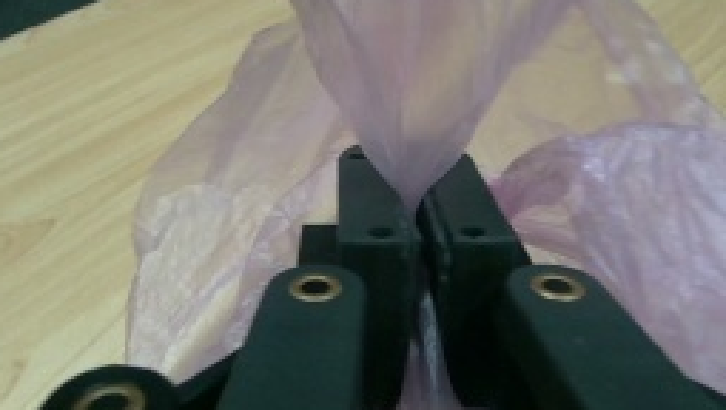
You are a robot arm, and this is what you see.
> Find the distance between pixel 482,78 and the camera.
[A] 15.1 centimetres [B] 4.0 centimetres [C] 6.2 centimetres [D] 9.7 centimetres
D
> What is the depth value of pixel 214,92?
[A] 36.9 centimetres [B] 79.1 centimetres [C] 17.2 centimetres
A
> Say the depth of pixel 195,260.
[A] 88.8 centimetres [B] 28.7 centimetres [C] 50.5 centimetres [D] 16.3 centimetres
D
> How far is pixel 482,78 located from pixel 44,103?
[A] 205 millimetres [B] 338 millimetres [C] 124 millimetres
B
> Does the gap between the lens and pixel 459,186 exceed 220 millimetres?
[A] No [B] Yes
A
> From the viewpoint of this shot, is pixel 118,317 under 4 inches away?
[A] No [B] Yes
A
